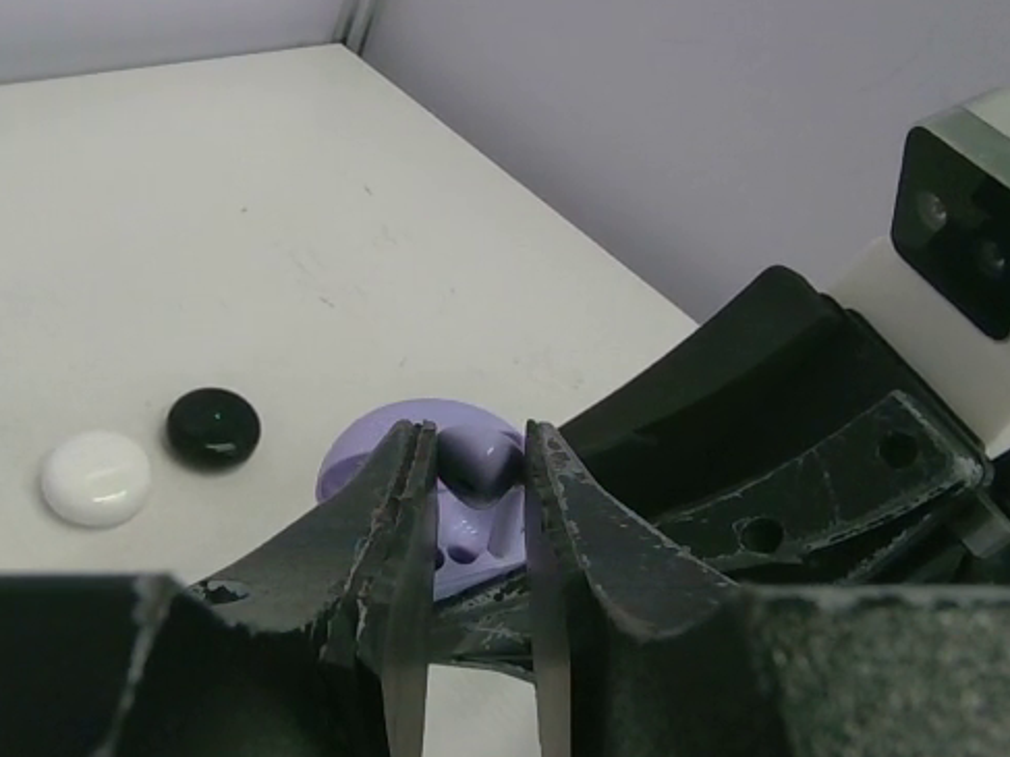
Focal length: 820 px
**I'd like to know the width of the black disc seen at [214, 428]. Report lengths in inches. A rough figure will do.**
2 inches

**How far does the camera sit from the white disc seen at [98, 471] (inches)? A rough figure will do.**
15 inches

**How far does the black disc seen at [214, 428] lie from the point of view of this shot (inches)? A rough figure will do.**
17 inches

